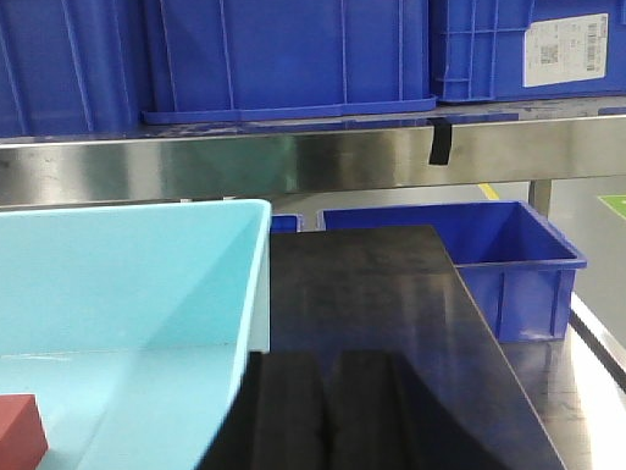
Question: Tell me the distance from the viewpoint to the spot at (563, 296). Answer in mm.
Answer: The spot at (563, 296) sits about 1170 mm away.

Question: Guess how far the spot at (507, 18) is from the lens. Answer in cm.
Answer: I'd estimate 72.5 cm.

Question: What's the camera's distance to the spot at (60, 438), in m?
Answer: Approximately 0.338 m.

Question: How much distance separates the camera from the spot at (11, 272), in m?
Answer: I'd say 0.394 m.

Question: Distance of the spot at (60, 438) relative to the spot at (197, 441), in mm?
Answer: 76 mm or so.

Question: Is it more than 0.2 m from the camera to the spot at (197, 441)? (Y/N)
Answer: Y

